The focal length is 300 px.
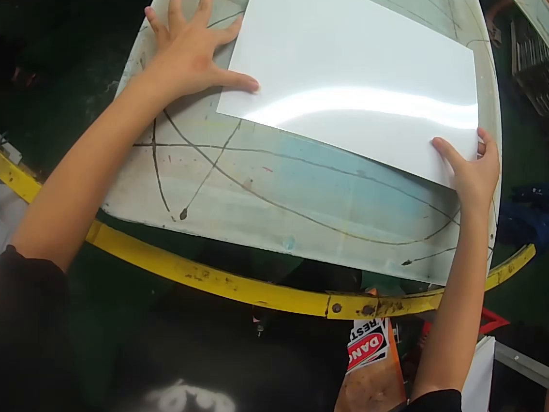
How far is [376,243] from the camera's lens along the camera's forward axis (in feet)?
1.162

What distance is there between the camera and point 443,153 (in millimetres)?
346

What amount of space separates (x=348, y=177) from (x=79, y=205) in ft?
0.946

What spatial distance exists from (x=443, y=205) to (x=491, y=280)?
41.4 cm

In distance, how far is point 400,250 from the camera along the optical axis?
362 millimetres

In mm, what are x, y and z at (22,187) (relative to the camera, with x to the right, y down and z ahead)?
(-436, -47, 382)

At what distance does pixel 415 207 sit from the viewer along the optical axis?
0.364 metres

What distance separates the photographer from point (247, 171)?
0.318m

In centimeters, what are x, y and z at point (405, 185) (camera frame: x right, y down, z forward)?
(17.3, -2.9, 36.3)

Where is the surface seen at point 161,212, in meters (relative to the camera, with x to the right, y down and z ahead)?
(-0.118, 0.005, 0.297)

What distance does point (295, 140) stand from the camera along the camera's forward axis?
13.08 inches

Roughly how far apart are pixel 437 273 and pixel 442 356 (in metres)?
0.124

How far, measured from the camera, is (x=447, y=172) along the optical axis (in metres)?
0.349

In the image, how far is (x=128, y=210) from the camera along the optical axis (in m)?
0.289

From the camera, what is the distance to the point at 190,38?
26.1 centimetres
